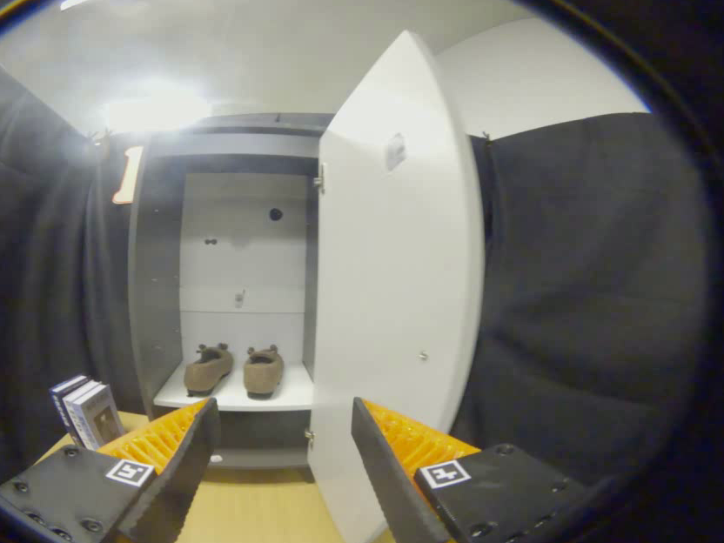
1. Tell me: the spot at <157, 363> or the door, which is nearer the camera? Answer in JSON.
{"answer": "door"}
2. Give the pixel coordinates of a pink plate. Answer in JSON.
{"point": null}
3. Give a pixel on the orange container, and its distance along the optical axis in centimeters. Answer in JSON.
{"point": null, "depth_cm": null}
